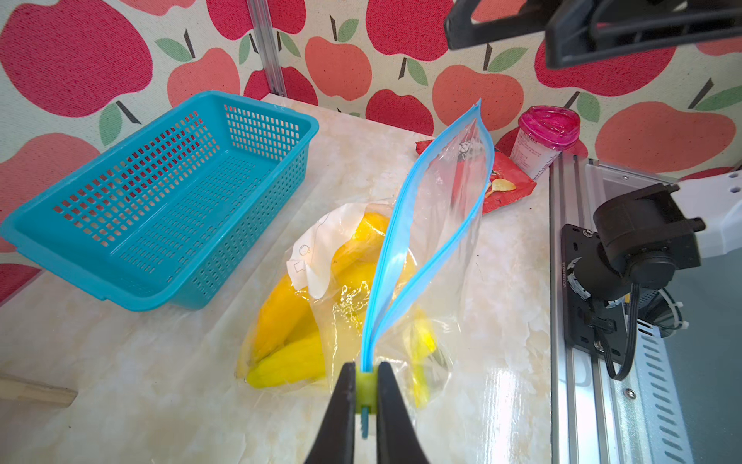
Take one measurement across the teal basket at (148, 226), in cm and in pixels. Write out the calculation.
Real size ≈ 27.1 cm
Edge pixels: (131, 135), (225, 280)
Apparent size = sqrt((225 - 131)^2 + (280 - 135)^2) = 173 px
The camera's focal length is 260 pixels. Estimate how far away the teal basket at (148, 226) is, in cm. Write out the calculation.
Depth = focal length * real size / apparent size = 260 * 27.1 / 173 = 40.7 cm
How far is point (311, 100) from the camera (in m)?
0.756
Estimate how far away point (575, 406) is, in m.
0.298
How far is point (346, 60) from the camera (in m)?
0.632
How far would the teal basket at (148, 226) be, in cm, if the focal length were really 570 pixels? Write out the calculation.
Depth = focal length * real size / apparent size = 570 * 27.1 / 173 = 89.3 cm
